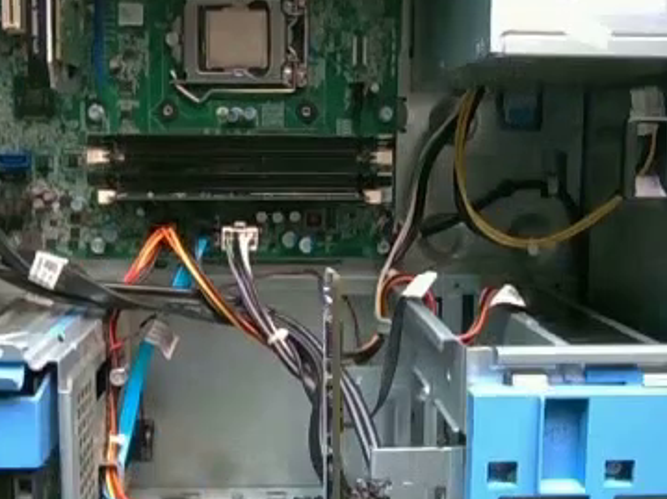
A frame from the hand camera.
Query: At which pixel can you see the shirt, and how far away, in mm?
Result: No shirt in view, so I can't say.
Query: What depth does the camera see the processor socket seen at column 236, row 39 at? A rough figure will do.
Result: 389 mm
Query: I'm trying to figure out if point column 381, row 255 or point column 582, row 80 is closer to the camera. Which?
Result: Point column 582, row 80
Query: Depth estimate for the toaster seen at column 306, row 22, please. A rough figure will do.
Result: The camera can't see the toaster from here.
